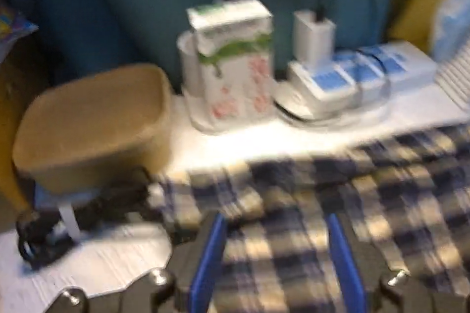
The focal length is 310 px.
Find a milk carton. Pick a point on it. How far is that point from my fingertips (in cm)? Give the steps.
Where the fingertips would meet: pixel (273, 224), depth ≈ 13.1 cm
Milk carton: pixel (231, 31), depth ≈ 23.6 cm
Ahead = object depth - fingertip depth = 23.6 - 13.1 = 10.5 cm
Right of the fingertips ≈ -3.4 cm
Down from the fingertips ≈ -12.8 cm
Total distance = √(ahead² + right² + down²) = √(10.5² + (-3.4)² + (-12.8)²) = 16.9 cm
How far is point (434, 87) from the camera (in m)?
0.355
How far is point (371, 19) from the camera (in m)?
0.314
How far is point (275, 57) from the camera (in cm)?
34.4
